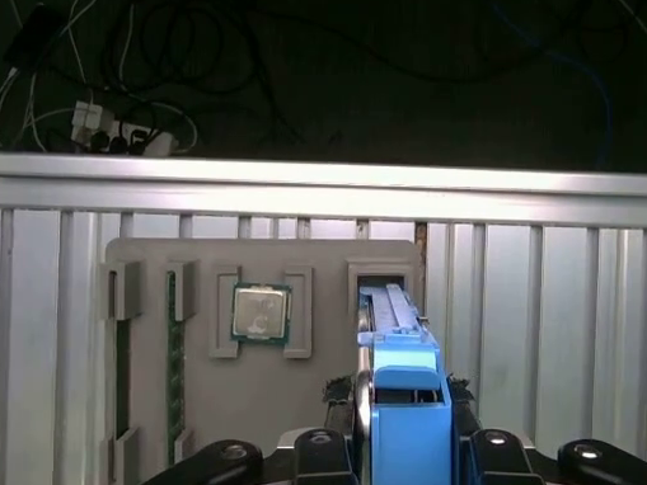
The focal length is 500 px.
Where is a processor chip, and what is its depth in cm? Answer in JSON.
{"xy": [263, 314], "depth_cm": 31.7}
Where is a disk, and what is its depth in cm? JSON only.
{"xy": [409, 437], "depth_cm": 12.8}
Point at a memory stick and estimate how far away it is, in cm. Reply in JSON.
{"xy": [174, 376], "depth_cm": 31.1}
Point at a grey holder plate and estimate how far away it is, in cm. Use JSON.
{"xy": [332, 252], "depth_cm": 33.1}
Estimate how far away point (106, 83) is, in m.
1.145
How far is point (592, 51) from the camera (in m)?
1.167
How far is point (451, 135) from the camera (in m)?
1.160
